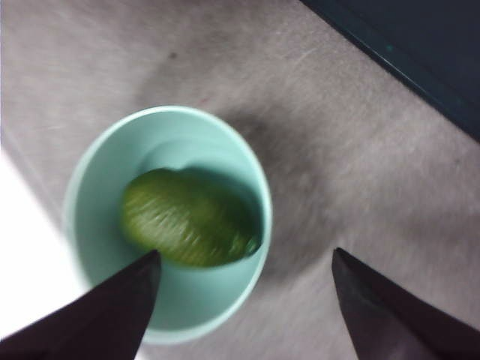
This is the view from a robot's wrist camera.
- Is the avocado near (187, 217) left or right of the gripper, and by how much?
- Around 3.3 cm left.
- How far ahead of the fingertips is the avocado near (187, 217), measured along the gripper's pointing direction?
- Around 6.0 cm forward.
